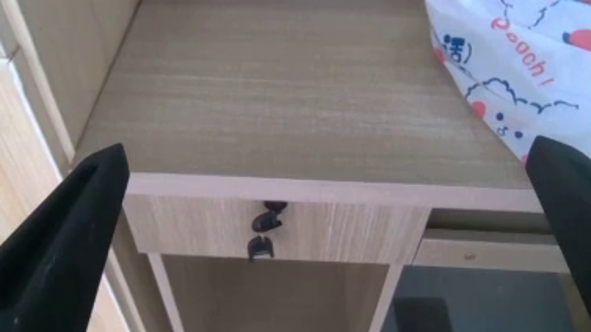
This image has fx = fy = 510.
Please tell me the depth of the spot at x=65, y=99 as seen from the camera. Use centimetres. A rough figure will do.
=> About 41 centimetres from the camera.
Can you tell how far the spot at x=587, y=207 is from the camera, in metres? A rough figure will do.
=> 0.11 metres.
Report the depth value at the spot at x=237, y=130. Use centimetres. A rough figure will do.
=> About 46 centimetres from the camera.
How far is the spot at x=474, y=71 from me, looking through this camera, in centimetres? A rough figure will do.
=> Maybe 47 centimetres.
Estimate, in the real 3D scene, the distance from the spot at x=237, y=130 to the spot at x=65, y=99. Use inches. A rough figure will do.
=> That's roughly 6 inches.
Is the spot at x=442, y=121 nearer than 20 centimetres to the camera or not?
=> No.
